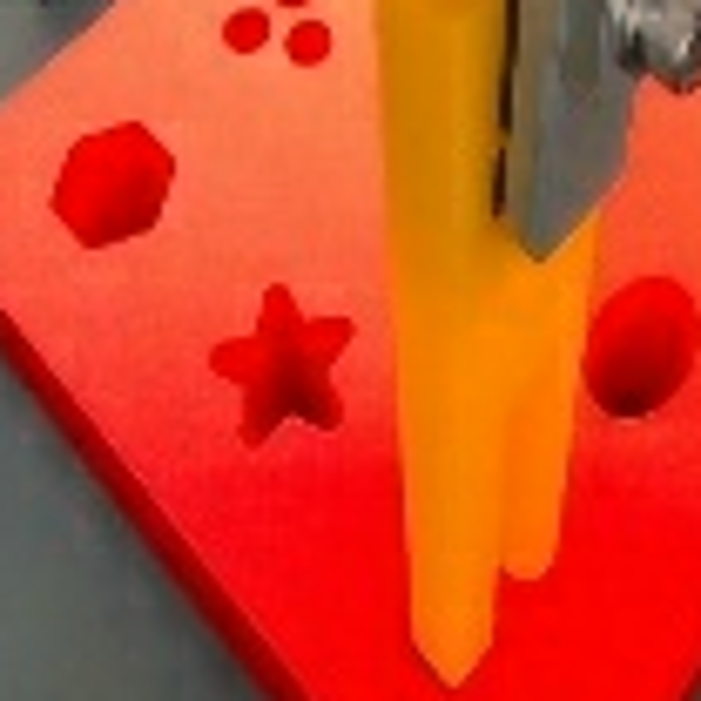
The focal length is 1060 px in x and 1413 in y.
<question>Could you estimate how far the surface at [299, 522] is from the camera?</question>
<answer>around 0.261 m</answer>
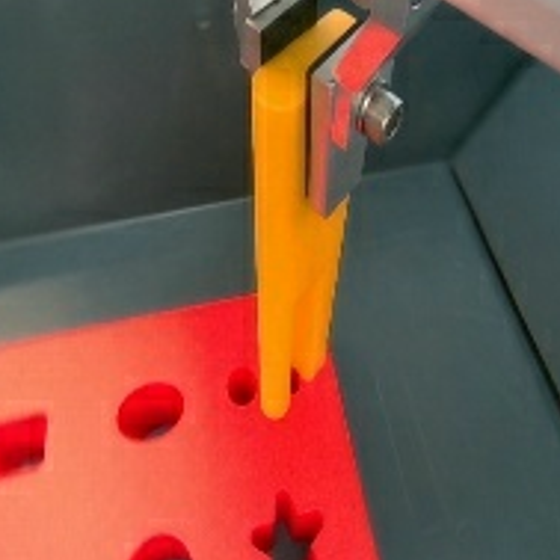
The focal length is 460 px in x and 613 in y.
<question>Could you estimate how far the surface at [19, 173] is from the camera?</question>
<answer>around 0.345 m</answer>
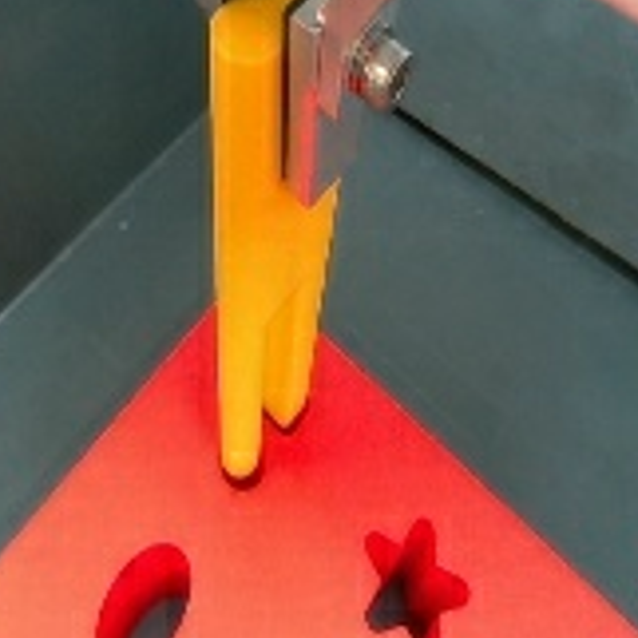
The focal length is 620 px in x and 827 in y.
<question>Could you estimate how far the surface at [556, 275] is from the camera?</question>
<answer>around 0.362 m</answer>
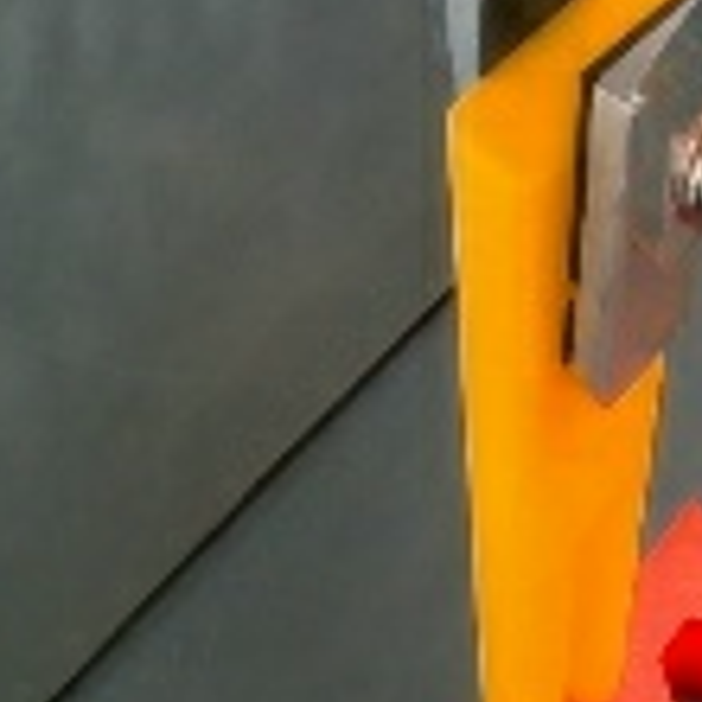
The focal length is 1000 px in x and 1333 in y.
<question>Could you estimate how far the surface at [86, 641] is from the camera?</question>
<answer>around 0.443 m</answer>
